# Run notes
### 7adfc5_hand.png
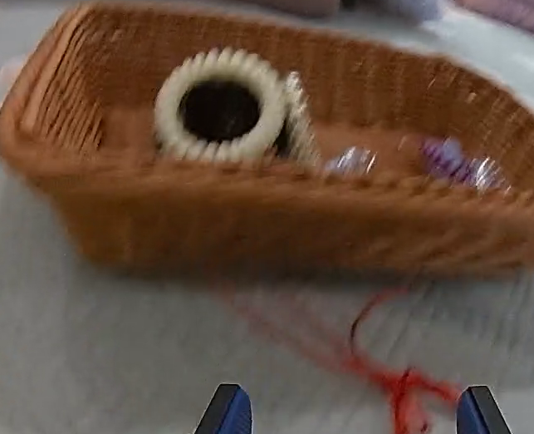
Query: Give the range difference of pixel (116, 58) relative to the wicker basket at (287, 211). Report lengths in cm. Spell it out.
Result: Thirteen centimetres.
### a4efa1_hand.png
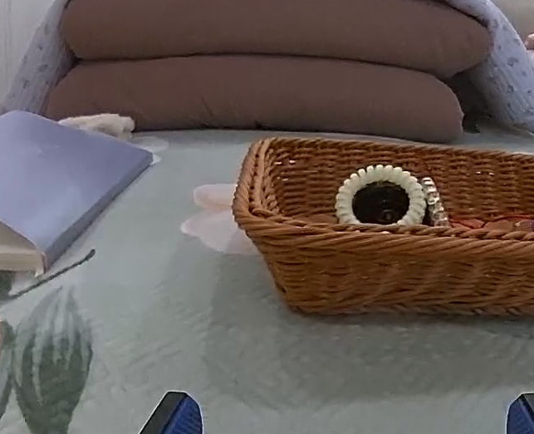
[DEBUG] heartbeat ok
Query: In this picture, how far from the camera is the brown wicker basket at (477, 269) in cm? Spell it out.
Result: Twenty-five centimetres.
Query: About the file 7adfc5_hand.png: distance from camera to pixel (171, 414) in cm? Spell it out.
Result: Sixteen centimetres.
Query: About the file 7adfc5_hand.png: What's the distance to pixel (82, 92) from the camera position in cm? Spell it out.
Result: Twenty-five centimetres.
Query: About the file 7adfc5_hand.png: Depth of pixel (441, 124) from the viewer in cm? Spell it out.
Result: Thirty-five centimetres.
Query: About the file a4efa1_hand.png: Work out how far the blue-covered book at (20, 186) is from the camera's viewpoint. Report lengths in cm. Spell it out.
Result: Thirty-nine centimetres.
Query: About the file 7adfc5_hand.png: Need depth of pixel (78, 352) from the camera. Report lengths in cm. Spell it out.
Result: Seventeen centimetres.
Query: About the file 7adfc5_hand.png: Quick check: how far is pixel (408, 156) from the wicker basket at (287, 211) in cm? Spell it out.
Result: Seventeen centimetres.
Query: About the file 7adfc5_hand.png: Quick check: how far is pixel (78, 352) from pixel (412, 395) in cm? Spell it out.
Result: Twelve centimetres.
